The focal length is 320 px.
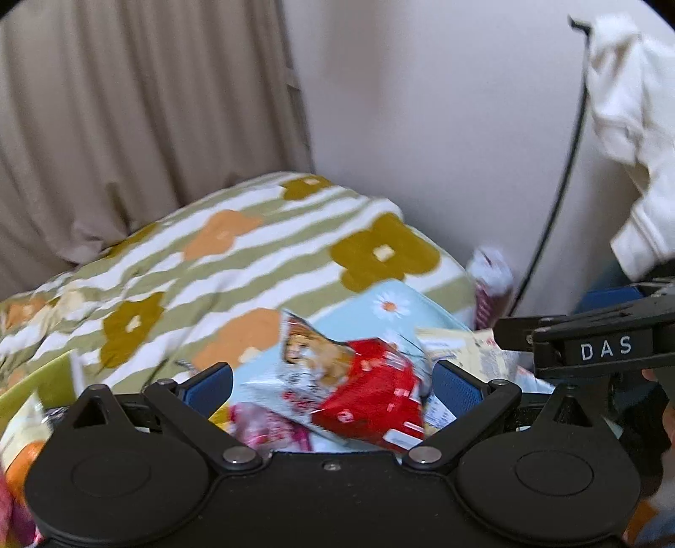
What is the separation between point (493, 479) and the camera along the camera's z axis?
48mm

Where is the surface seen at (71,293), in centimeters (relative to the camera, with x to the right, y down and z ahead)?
(-86.8, 0.0, 77.0)

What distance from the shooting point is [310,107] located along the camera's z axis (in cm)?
120.8

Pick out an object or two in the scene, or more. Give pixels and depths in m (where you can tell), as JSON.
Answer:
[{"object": "lime green bin", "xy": [42, 384]}, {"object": "striped floral blanket", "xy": [236, 253], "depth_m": 0.853}, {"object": "pale yellow packet", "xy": [473, 350], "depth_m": 0.269}, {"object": "pink packet", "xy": [270, 426], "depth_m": 0.265}, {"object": "dark red snack tube", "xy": [490, 287], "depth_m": 0.831}, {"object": "light blue daisy-print cloth", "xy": [392, 304], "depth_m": 0.418}]

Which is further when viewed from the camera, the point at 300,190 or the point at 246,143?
the point at 246,143

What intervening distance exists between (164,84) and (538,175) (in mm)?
1324

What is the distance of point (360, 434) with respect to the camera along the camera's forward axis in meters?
0.250

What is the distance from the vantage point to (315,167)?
1425 mm

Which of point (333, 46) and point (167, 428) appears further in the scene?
point (333, 46)

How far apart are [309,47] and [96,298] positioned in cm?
121.9

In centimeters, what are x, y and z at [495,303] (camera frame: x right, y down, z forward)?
(49.8, 3.0, 88.1)

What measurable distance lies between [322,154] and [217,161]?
1.538 ft

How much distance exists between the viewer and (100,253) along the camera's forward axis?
96.2 cm

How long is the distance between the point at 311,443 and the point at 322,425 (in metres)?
0.039

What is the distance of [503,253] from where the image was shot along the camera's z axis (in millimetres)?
829

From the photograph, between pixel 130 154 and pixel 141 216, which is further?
pixel 141 216

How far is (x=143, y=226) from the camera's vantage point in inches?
44.01

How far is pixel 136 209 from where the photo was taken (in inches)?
41.77
